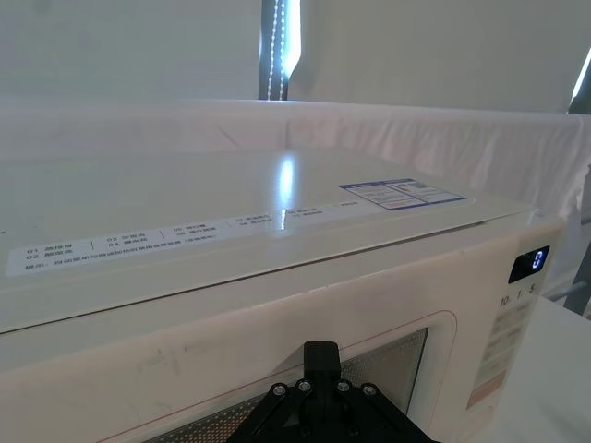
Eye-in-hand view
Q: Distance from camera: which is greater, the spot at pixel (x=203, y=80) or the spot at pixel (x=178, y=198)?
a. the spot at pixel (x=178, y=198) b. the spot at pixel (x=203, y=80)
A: b
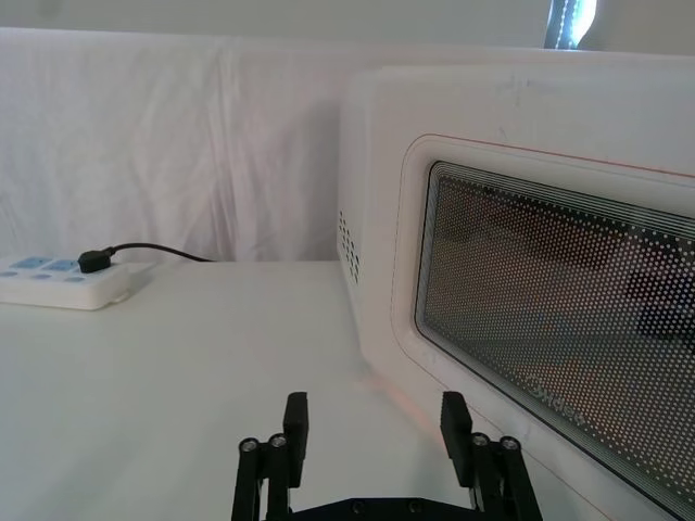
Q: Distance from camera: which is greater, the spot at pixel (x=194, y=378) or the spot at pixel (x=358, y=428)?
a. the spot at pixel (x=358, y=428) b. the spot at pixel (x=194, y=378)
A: b
